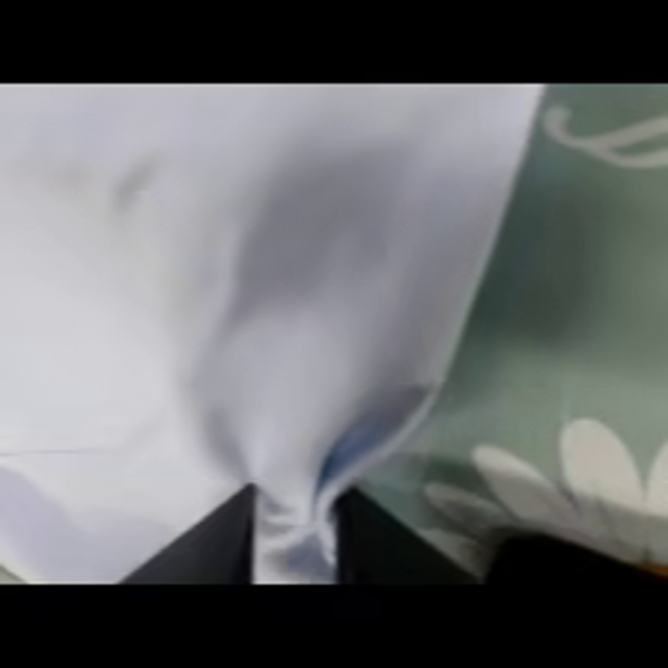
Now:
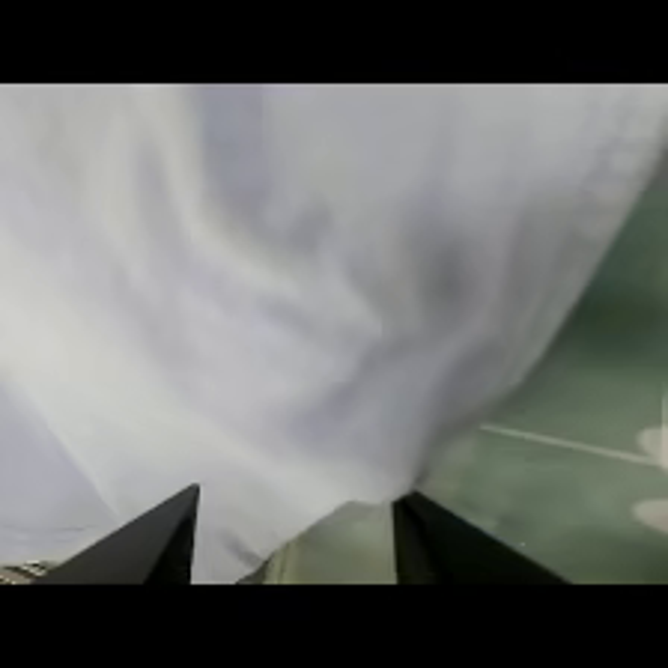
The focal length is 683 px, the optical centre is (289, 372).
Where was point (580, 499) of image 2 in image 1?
hidden
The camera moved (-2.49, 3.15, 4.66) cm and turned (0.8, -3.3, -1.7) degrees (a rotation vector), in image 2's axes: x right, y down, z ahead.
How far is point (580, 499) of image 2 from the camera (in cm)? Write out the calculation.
In image 1: hidden, so can't triangulate
Depth ≈ 15.7 cm
